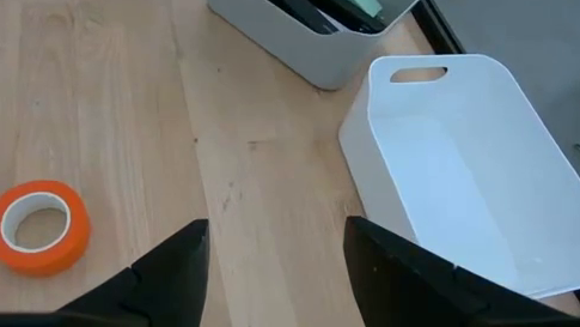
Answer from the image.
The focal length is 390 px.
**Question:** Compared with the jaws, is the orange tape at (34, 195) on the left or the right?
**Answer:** left

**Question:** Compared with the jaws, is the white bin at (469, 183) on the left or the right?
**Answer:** right

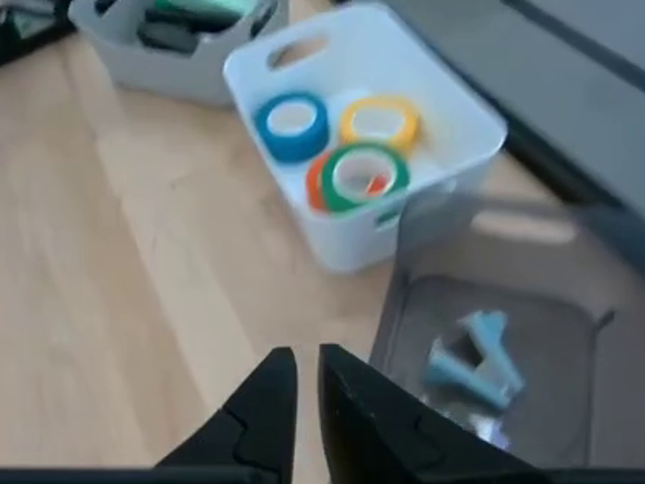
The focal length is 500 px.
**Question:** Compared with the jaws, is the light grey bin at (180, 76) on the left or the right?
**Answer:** left

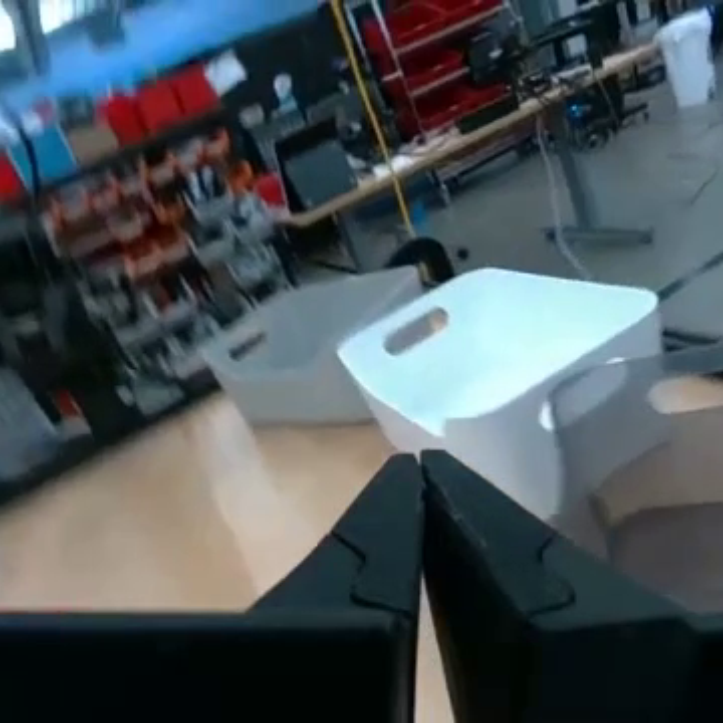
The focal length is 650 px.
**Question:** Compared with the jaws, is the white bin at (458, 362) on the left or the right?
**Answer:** right

